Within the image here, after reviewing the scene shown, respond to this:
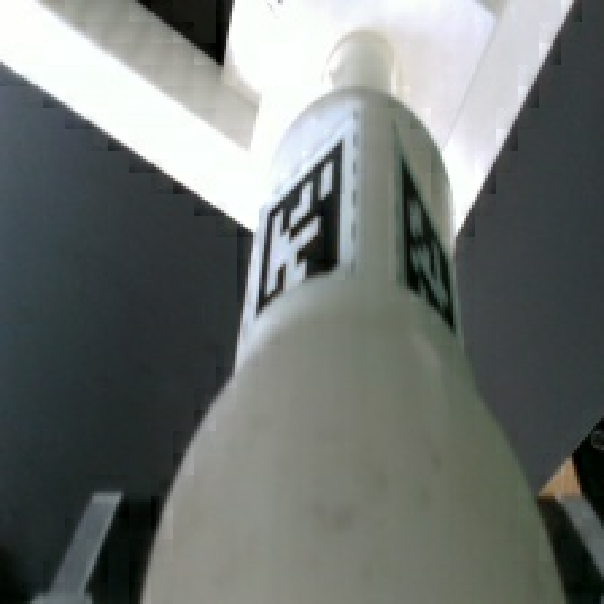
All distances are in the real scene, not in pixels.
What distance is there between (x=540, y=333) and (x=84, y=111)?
0.788 feet

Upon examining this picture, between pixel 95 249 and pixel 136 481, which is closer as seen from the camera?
pixel 95 249

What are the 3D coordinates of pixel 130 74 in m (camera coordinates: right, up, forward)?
(-0.067, 0.048, 0.164)

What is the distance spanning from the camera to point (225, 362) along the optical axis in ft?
0.865

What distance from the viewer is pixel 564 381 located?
259 mm

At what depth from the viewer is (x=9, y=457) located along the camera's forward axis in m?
0.310

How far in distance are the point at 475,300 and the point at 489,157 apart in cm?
7.9

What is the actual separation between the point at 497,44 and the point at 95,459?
0.292 metres

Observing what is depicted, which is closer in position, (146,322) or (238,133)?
(238,133)

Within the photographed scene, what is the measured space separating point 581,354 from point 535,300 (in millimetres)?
41

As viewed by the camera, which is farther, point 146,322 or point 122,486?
point 122,486

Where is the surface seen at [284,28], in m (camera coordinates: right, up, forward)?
(-0.008, 0.054, 0.153)

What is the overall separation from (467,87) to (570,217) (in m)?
0.094

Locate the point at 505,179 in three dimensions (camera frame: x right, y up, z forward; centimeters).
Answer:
(9.7, 3.2, 20.8)

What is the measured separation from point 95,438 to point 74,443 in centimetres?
1.7

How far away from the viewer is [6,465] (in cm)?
31.4

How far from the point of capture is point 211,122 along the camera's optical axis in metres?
0.173

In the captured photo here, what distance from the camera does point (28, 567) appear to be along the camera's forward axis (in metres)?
0.369

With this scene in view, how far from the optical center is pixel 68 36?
0.520ft

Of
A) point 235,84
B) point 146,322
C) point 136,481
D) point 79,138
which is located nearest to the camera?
point 235,84

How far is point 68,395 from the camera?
28.1 centimetres

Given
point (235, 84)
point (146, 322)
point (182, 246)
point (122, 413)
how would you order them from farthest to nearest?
1. point (122, 413)
2. point (146, 322)
3. point (182, 246)
4. point (235, 84)

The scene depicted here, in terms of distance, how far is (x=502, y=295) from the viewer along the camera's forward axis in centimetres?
23.6
